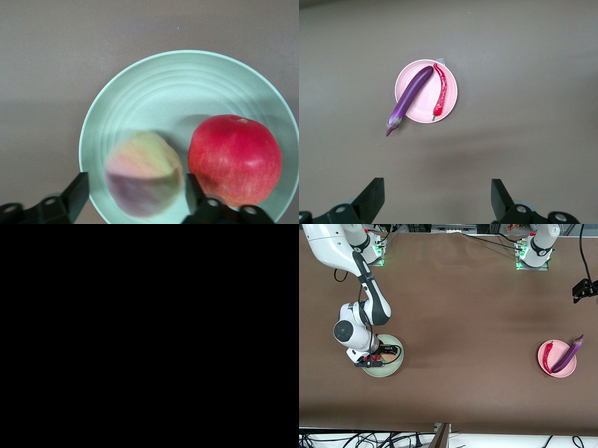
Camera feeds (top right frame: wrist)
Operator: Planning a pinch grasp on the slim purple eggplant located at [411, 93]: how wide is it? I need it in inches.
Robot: 1.4in
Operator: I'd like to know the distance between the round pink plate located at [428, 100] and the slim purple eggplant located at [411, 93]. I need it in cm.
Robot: About 6.4cm apart.
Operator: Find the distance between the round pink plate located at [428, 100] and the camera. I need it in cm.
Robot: About 58.4cm.
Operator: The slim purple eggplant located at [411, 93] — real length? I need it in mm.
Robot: About 232mm.
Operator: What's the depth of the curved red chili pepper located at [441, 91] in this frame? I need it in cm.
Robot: About 56.5cm from the camera.
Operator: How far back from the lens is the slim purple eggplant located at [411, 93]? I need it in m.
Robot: Roughly 0.547m from the viewpoint.
